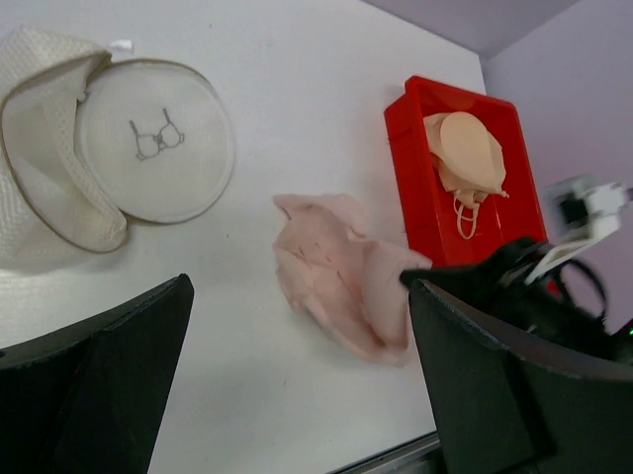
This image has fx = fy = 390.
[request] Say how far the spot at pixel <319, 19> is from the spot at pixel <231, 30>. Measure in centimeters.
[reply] 16.4 centimeters
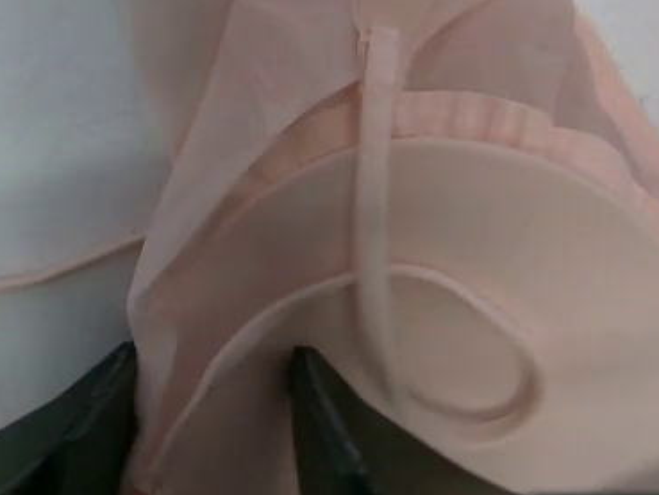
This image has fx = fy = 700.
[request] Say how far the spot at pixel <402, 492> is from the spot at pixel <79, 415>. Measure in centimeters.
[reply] 4.9 centimeters
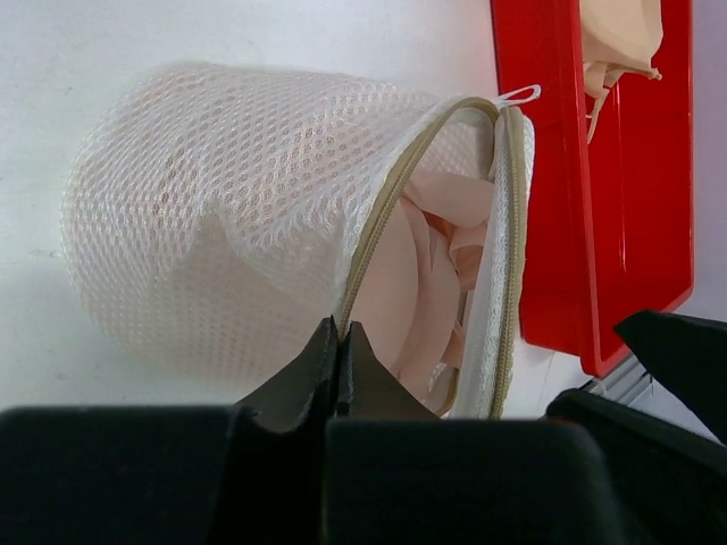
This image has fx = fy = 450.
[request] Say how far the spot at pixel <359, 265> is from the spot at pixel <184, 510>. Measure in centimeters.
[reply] 10.0 centimeters
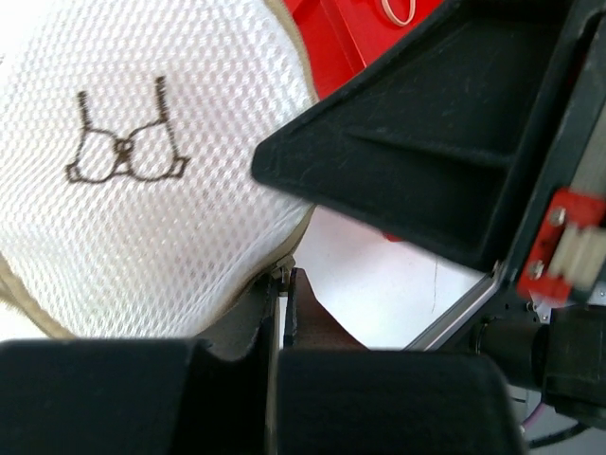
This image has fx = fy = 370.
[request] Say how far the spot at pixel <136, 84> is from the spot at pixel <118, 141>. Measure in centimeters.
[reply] 2.4 centimeters
